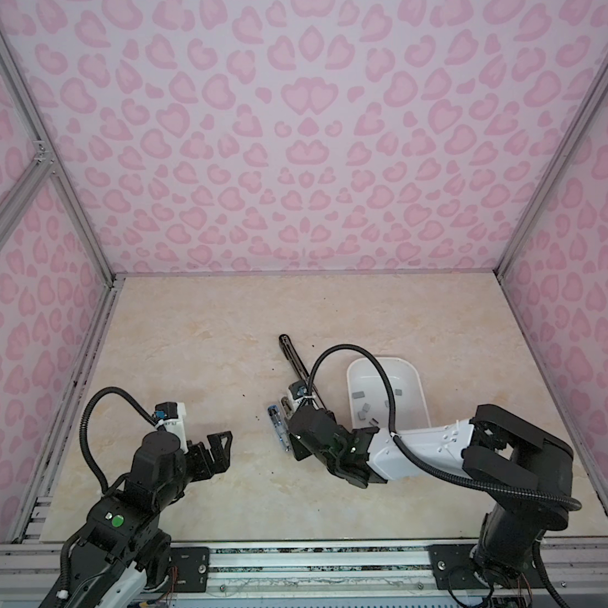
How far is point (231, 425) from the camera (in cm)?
93.5
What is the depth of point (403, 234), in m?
1.174
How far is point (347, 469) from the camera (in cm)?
65.5
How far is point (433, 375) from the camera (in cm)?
101.5
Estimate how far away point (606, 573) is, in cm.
74.4
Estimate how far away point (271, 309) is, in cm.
115.0
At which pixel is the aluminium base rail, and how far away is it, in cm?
(591, 573), 74.4 cm
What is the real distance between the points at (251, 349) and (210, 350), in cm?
10.7
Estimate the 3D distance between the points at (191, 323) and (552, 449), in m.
0.864
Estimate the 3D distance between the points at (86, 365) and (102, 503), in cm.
56.0
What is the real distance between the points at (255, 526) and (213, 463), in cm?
18.4
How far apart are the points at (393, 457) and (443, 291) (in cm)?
72.9
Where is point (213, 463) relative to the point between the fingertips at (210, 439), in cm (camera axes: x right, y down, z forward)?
2.2, 1.4, -9.0
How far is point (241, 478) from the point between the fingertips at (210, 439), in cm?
12.0
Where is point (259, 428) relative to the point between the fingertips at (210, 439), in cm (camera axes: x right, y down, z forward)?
9.0, 1.3, 11.4
